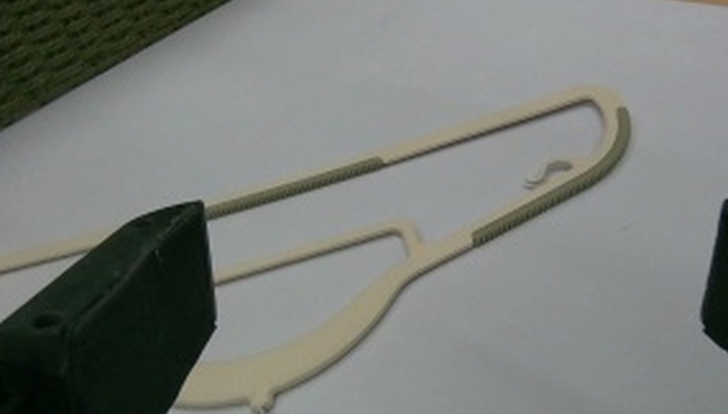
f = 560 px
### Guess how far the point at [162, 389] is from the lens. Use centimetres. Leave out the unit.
8.3

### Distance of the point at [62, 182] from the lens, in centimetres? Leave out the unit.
35.3

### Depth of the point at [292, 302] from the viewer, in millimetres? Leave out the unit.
246

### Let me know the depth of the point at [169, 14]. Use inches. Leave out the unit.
19.1

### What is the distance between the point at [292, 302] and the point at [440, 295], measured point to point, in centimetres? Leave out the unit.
6.5

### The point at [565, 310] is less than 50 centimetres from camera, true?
Yep.

